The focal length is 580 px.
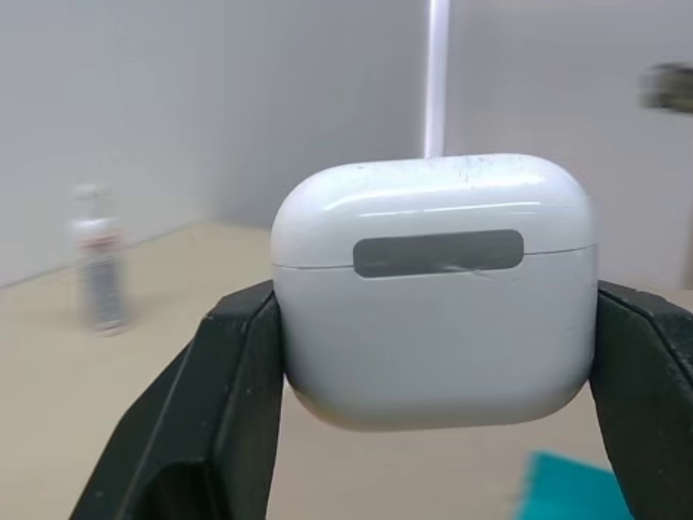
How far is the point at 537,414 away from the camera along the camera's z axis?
9.0cm

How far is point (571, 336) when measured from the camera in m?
0.086

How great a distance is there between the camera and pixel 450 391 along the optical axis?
88mm

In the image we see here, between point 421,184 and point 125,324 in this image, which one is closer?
point 421,184

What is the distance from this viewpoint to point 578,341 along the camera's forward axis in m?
0.086

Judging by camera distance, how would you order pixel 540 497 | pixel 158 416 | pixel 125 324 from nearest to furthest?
pixel 158 416 < pixel 540 497 < pixel 125 324

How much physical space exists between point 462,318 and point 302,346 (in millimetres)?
25

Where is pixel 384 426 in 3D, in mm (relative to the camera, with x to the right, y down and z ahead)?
(6, 27, 92)

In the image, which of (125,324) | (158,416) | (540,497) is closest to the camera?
(158,416)

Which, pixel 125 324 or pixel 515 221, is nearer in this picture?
pixel 515 221

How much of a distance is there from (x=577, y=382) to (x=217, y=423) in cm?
5.7

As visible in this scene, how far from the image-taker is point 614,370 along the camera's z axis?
0.085 meters

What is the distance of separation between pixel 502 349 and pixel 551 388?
0.010 meters

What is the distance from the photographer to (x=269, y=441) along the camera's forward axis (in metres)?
0.085

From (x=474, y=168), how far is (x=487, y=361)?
0.029 metres

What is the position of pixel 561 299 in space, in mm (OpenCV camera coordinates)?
(32, 6, 85)

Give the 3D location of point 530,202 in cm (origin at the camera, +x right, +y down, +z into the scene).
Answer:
(2.7, -0.8, 8.3)

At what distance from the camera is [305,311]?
0.287 ft

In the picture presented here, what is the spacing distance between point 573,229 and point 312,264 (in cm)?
3.8

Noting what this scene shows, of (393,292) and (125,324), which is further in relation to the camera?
(125,324)

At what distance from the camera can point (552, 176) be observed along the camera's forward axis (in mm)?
84

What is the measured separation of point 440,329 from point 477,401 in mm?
13

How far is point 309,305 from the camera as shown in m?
0.087
